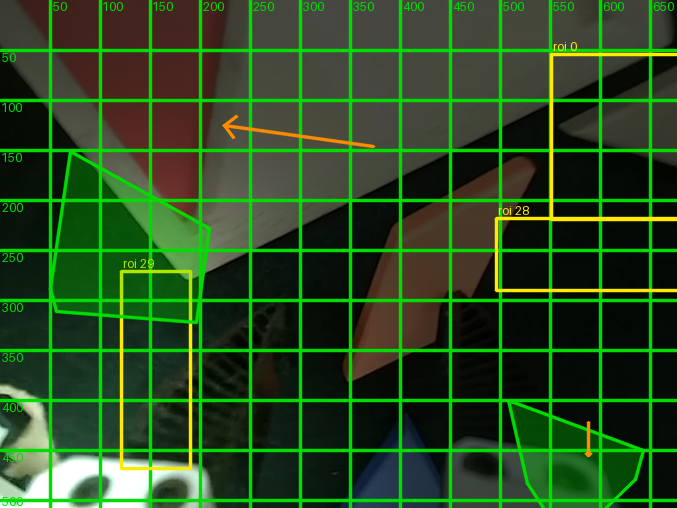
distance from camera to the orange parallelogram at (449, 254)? Approx. 0.129 m
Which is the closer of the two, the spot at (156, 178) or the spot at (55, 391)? The spot at (156, 178)
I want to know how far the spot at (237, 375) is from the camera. Approx. 0.099 m
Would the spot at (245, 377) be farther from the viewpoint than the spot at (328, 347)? No
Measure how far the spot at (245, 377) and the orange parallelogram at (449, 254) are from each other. Approx. 0.063 m
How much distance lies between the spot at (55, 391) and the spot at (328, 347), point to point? Approx. 0.090 m
